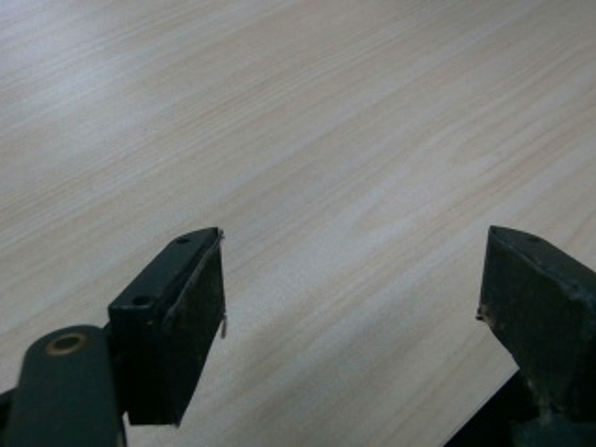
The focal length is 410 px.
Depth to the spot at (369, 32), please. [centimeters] 19.9 cm.
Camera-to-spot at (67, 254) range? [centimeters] 14.8 cm.
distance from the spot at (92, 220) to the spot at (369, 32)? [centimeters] 15.3 cm.
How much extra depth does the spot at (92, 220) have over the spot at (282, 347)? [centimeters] 2.7 cm.
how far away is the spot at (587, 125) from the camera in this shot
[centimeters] 16.4 cm.
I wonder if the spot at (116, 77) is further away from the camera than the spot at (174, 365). Yep.
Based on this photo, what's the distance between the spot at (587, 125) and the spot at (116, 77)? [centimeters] 21.1 cm.
